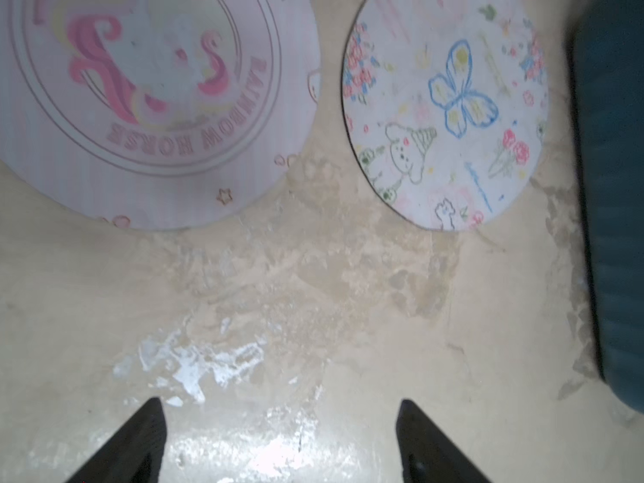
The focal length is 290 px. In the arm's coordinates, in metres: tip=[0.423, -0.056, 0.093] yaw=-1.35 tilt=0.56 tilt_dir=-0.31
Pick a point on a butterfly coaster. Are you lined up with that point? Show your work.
Butterfly coaster: at (444, 112)
Going straight down, the gripper lands at: (255, 349)
Error right in the image ~ 0.126 m
Error up in the image ~ 0.139 m
Image right, in the arm's axes = (cos(yaw), sin(yaw)) = (cos(-1.35), sin(-1.35)) = (0.219, -0.976)
Image up, in the arm's axes = (-sin(yaw), cos(yaw)) = (0.976, 0.219)
Move = error right * image right + error up * image up = 0.126 * (0.219, -0.976) + 0.139 * (0.976, 0.219) = (0.163, -0.093) m
Target = tip + move = (0.423, -0.056) + (0.163, -0.093) = (0.586, -0.149) m
Length of the move = sqrt(0.163**2 + (-0.093)**2) = 0.188 m
Lined up (within 0.02 m)? 0.188 >= 0.02, so no
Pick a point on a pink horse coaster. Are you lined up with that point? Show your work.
Pink horse coaster: at (138, 98)
Going straight down, the gripper lands at: (255, 349)
Error right in the image ~ -0.059 m
Error up in the image ~ 0.122 m
Image right, in the arm's axes = (cos(yaw), sin(yaw)) = (cos(-1.35), sin(-1.35)) = (0.219, -0.976)
Image up, in the arm's axes = (-sin(yaw), cos(yaw)) = (0.976, 0.219)
Move = error right * image right + error up * image up = -0.059 * (0.219, -0.976) + 0.122 * (0.976, 0.219) = (0.106, 0.084) m
Target = tip + move = (0.423, -0.056) + (0.106, 0.084) = (0.529, 0.028) m
Length of the move = sqrt(0.106**2 + 0.084**2) = 0.135 m
Lined up (within 0.02 m)? 0.135 >= 0.02, so no
